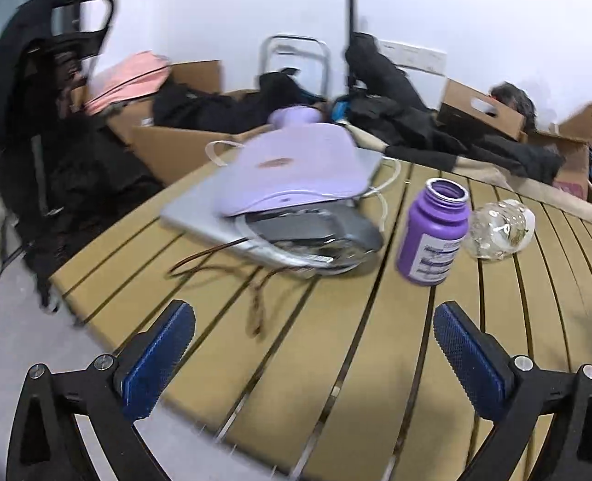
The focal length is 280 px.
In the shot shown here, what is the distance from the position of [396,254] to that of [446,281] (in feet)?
0.216

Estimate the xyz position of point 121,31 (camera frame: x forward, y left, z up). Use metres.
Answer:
(0.965, 0.955, 1.070)

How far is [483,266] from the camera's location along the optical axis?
28.8 centimetres

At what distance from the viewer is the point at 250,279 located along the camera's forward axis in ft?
0.914

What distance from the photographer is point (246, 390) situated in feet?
0.627

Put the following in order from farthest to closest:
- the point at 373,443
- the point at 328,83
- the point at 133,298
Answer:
the point at 328,83, the point at 133,298, the point at 373,443

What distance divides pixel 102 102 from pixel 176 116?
565mm

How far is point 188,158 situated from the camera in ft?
2.145

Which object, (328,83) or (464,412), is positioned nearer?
(464,412)

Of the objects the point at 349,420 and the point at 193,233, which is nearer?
the point at 349,420

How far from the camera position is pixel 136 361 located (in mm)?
70

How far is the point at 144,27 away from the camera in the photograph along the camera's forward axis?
3.489ft

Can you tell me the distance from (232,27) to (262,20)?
0.158 m

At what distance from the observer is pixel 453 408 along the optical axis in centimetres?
16.8

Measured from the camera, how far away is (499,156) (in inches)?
17.84

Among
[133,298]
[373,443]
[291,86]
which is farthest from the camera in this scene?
[291,86]

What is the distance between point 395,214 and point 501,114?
0.450 metres

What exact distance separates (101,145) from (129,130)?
0.253m

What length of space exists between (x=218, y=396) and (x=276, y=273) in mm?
137

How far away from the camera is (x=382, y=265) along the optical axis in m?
0.296

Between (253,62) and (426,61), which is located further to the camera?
(253,62)

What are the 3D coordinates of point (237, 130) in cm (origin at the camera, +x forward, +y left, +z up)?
(68.7, 15.6, 28.5)

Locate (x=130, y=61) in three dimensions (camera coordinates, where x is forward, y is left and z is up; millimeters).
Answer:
(977, 809, 827)
